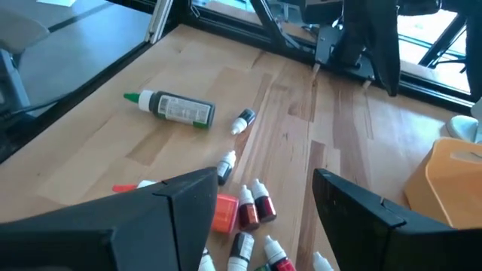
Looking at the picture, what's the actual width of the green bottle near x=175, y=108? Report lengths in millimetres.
Looks like 34 millimetres.

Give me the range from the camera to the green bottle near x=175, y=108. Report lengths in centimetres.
It's about 30.8 centimetres away.

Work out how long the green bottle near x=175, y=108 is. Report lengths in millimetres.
It's 122 millimetres long.

